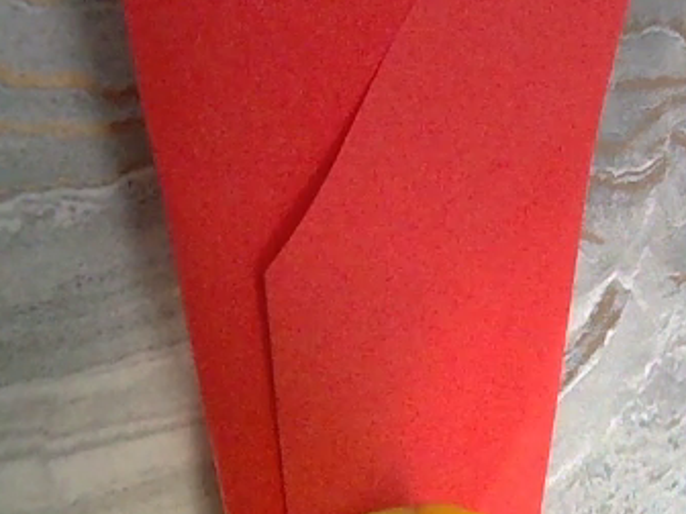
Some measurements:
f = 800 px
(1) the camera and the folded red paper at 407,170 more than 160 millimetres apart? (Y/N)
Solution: N
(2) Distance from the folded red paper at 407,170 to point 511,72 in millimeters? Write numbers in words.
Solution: nineteen millimetres
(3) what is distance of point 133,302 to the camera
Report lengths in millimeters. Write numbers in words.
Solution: seventy-four millimetres
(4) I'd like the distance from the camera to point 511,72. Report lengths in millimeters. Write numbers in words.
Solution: eighty-nine millimetres
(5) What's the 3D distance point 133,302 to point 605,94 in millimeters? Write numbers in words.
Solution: sixty-three millimetres
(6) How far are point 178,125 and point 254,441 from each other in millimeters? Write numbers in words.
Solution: thirty-one millimetres
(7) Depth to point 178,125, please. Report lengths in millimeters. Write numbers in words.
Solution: sixty-nine millimetres
